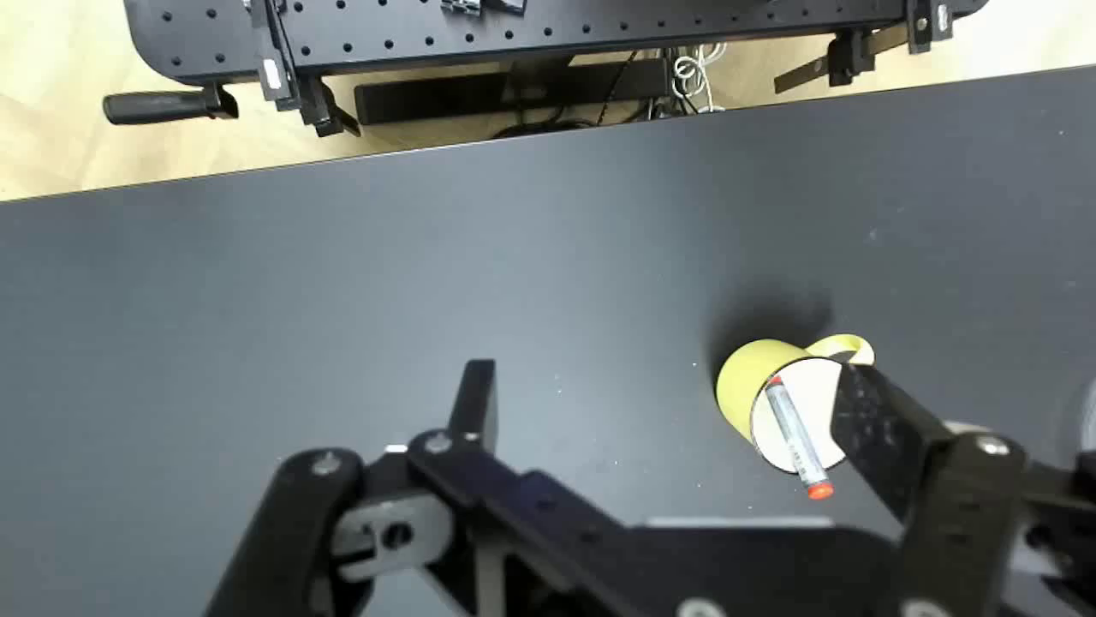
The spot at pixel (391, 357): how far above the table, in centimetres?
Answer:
0.0cm
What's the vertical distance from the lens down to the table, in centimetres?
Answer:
51.6cm
